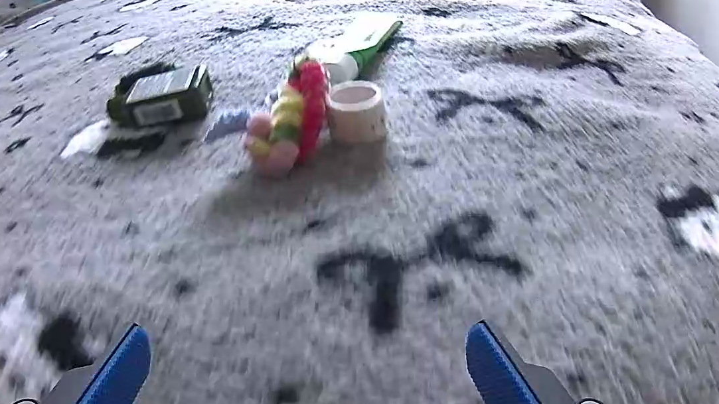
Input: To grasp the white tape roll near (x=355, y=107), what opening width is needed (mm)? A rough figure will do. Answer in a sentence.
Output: The span of the white tape roll near (x=355, y=107) from edge to edge is 31 mm.
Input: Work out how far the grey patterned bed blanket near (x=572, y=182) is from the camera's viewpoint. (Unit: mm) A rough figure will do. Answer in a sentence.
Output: The range from the camera to the grey patterned bed blanket near (x=572, y=182) is 183 mm.
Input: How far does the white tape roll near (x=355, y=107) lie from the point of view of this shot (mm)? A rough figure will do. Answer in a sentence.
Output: The camera's distance to the white tape roll near (x=355, y=107) comes out to 212 mm.
